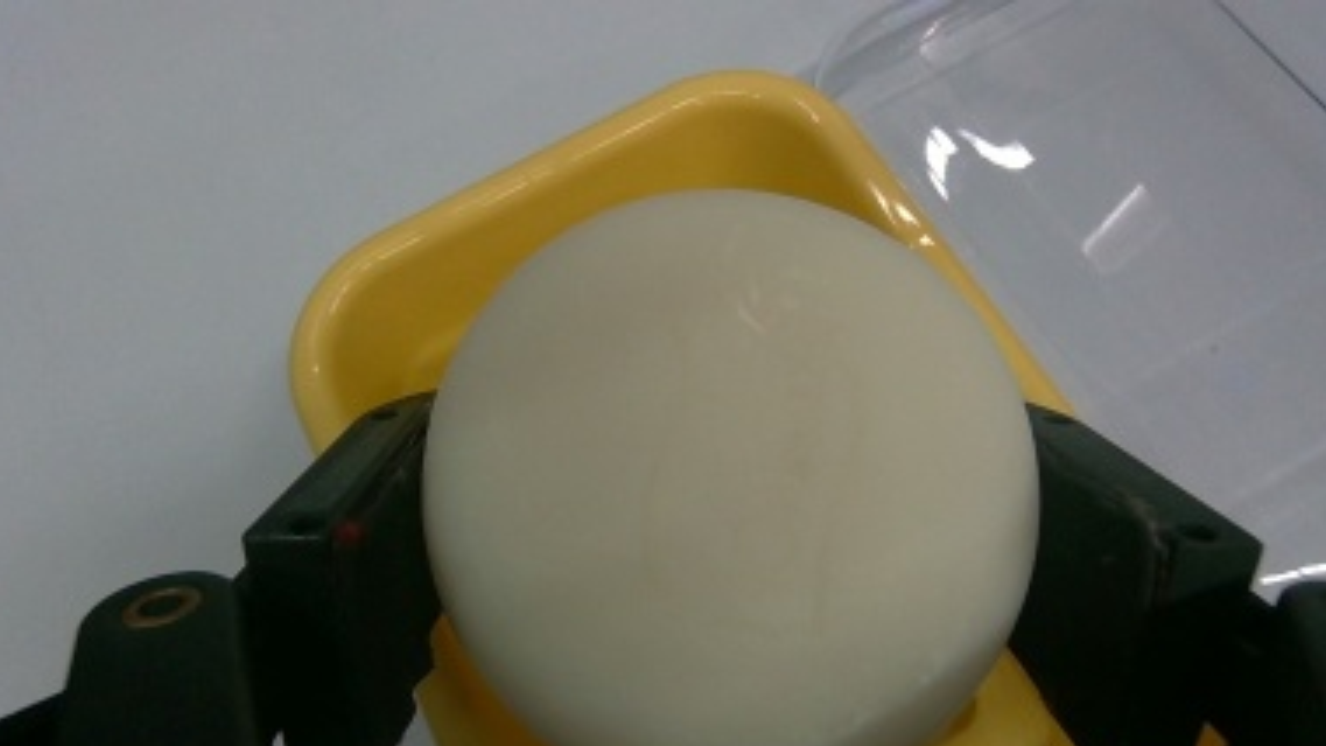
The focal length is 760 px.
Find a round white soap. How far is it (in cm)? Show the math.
Position in the image: (729, 467)
Opposite edges: (425, 499), (1033, 499)
Size in the image = 1033 - 425 = 608 px
Physical size ≈ 5.9 cm
Depth = focal length * physical size / size in the image = 760 * 5.9 / 608 = 7.4 cm
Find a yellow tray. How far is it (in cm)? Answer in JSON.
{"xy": [736, 131], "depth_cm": 11.7}
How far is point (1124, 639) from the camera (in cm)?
6.9
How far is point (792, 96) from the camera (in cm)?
11.3
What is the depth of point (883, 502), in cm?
6.8
